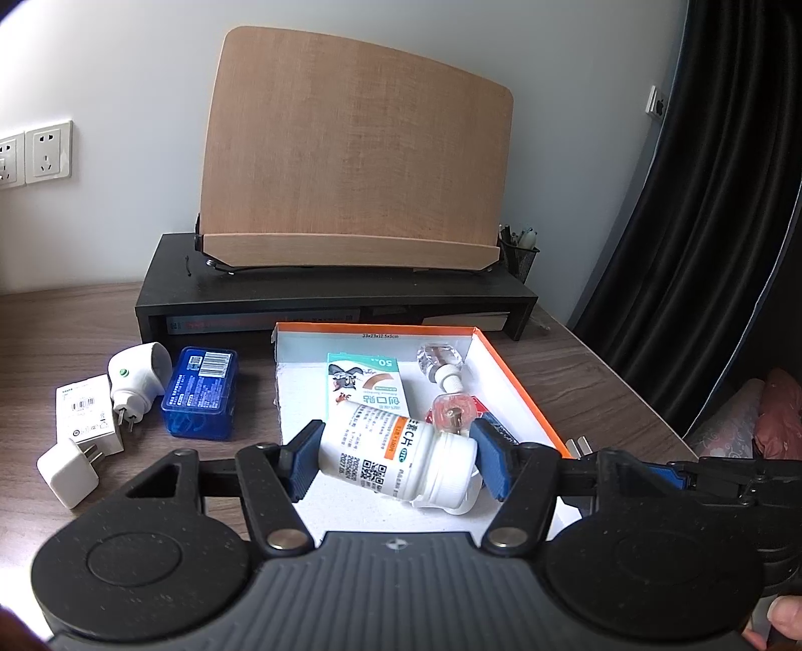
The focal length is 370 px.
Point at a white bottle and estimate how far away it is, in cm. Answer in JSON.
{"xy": [394, 455], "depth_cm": 12.5}
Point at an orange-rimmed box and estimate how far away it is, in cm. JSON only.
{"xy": [335, 505], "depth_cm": 26.4}
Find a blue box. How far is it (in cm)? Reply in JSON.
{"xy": [199, 396], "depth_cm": 27.8}
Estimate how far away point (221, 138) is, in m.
0.32
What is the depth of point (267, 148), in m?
0.34
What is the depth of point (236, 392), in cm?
33.8
